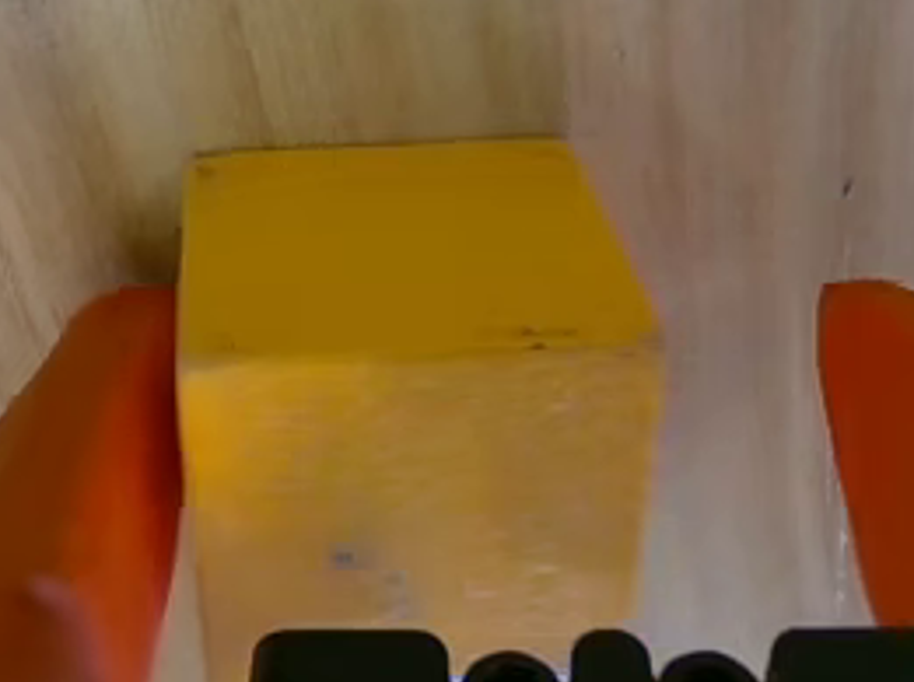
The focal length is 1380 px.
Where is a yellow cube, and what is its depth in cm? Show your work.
Location: (421, 334)
Edge pixels: (185, 426), (659, 389)
Span in pixels = sqrt((659 - 185)**2 + (426 - 389)**2) = 475 px
Real span ~ 3.9 cm
Depth = focal length * real span / span in pixels = 1380 * 3.9 / 475 = 11.3 cm
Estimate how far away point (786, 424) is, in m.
0.171
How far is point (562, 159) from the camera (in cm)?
14.2
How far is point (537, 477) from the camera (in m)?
0.117
